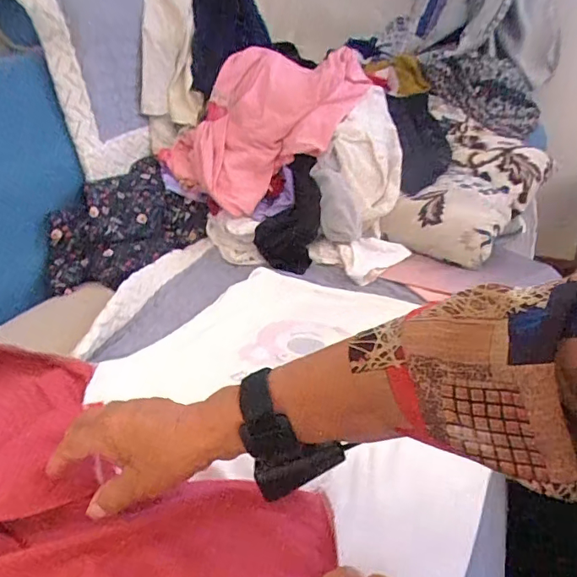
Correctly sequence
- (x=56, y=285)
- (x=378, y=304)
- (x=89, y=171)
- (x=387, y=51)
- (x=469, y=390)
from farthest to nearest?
(x=387, y=51), (x=89, y=171), (x=56, y=285), (x=378, y=304), (x=469, y=390)

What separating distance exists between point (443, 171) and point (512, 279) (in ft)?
0.831

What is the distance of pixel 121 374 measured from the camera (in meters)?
0.525

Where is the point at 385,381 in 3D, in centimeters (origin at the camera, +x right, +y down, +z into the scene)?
(6.0, 5.7, 29.7)

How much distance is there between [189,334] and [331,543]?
320mm

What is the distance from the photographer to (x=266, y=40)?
1.014 meters

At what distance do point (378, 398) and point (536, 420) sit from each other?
90 mm

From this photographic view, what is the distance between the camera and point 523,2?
4.088 feet

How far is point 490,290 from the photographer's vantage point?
28.6 centimetres

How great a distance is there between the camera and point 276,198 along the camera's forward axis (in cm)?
92.0

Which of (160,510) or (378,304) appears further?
(378,304)

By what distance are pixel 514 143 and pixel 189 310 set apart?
789 millimetres

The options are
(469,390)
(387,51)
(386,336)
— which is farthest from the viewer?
(387,51)

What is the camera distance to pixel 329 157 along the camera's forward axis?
85.9 centimetres

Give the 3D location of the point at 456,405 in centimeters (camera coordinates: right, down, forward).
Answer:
(9.5, 6.7, 27.5)

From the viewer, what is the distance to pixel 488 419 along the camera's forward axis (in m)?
0.267

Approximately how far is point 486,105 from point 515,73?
12.7cm

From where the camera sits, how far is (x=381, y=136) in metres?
0.901

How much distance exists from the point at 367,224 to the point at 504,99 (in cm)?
57.5

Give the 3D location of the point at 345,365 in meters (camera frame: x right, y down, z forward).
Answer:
(0.037, 0.050, 0.313)

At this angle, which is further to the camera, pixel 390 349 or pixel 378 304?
pixel 378 304

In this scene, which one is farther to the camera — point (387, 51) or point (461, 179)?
point (387, 51)

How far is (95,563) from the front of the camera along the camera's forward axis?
341mm
